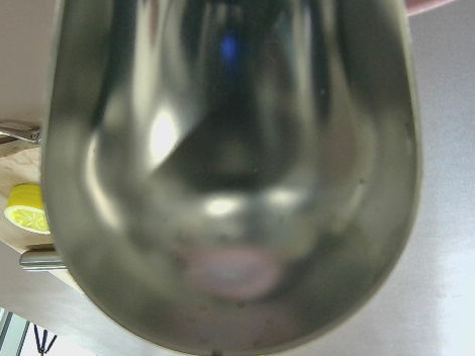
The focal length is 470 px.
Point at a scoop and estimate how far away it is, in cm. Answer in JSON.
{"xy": [230, 161], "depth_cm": 11.7}
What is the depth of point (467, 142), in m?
0.336
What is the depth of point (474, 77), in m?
0.288
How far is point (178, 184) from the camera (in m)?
0.117
